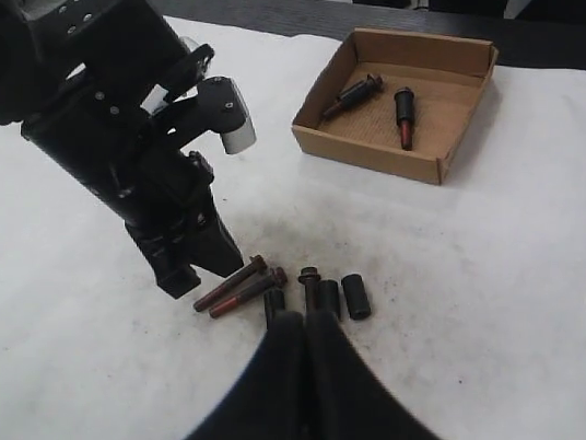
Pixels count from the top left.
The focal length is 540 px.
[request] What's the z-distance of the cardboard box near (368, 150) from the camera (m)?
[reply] The camera is 0.493 metres from the cardboard box near (368, 150).
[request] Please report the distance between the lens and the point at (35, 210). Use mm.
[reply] The depth is 618 millimetres.
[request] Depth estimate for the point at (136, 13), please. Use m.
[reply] Approximately 0.303 metres.
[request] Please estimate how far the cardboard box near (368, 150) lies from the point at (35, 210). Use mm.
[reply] ~387 millimetres
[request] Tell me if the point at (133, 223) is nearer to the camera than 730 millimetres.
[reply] yes
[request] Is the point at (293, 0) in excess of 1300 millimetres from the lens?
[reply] no
